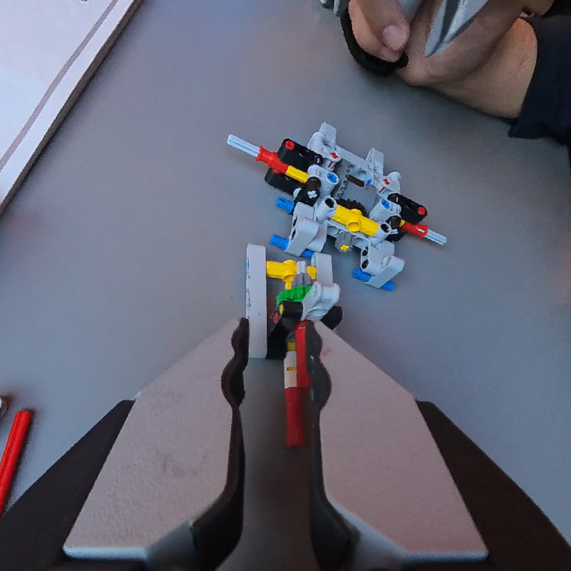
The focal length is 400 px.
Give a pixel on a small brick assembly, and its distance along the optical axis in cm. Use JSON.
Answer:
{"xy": [297, 296], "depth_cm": 16.1}

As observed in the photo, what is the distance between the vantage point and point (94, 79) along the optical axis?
222mm

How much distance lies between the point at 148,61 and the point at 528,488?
301mm

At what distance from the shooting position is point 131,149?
0.206 metres

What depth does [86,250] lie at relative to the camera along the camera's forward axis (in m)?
0.168

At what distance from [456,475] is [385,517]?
1.8 centimetres

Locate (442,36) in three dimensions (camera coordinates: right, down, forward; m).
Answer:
(0.062, -0.094, 0.183)

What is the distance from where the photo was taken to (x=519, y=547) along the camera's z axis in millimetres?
58

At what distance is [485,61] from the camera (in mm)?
329

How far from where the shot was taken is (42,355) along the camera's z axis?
0.456 feet

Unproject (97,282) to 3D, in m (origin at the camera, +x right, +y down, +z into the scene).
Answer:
(-0.075, 0.001, 0.162)

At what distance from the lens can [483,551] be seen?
2.25 inches

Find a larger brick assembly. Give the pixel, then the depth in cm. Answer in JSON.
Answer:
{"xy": [339, 203], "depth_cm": 22.1}

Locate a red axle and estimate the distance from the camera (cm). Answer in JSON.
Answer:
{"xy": [295, 400], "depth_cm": 15.6}

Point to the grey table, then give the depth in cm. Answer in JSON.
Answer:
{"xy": [110, 244], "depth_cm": 17.4}

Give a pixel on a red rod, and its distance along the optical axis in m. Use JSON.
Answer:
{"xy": [4, 473], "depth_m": 0.112}

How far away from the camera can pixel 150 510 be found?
6.3 centimetres
